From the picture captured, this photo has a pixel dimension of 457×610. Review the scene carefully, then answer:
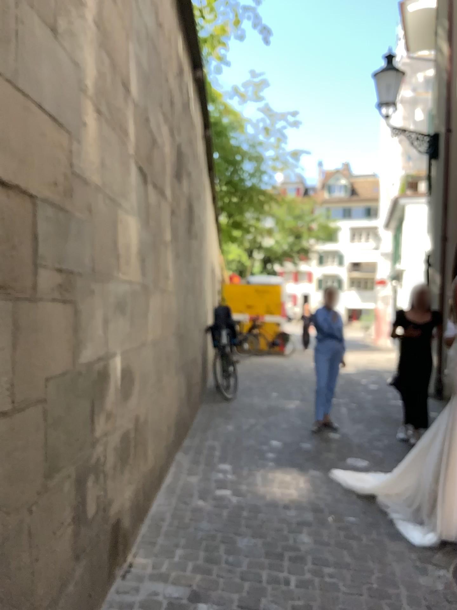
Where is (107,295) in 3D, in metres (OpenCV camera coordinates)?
(-0.53, -0.03, 2.25)

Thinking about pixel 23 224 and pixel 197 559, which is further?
pixel 197 559

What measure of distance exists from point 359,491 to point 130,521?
168 cm

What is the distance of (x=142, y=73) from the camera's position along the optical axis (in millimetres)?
3129

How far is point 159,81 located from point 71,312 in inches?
102

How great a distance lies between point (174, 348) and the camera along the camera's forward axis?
4.19m

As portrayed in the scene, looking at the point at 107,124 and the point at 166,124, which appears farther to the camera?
the point at 166,124

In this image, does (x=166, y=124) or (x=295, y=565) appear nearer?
(x=295, y=565)

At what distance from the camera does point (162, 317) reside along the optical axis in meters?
3.68

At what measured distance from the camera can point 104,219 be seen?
222 cm

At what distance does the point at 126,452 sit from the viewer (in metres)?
2.60

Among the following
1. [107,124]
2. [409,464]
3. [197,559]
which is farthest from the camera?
[409,464]

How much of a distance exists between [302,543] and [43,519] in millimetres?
1729

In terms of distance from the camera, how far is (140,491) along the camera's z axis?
2918 millimetres

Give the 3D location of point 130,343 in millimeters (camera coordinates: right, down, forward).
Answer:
(-515, 208, 2705)

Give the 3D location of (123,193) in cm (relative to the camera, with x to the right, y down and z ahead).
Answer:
(-52, -55, 257)

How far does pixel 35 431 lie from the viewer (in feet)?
5.01

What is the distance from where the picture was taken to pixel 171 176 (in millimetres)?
4211

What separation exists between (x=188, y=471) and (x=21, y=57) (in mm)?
3107

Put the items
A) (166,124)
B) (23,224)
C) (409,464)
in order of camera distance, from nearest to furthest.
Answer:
(23,224), (409,464), (166,124)

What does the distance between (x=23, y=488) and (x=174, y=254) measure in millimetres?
3033

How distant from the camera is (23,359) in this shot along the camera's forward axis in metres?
1.46

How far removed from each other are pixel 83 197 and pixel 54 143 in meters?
0.29
